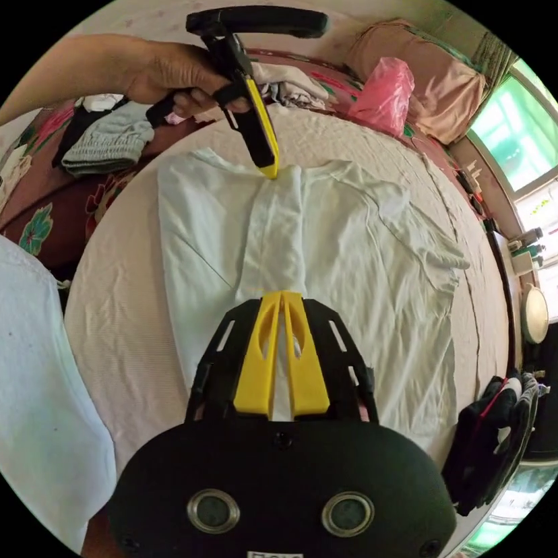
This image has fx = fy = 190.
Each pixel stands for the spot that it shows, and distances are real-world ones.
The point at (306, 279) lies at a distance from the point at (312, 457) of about 18.1 cm.
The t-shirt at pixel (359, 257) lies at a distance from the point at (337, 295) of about 6.6 cm.
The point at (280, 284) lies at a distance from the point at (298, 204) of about 11.2 cm.
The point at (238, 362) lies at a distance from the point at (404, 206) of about 39.7 cm.
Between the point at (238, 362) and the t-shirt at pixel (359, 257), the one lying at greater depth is the t-shirt at pixel (359, 257).
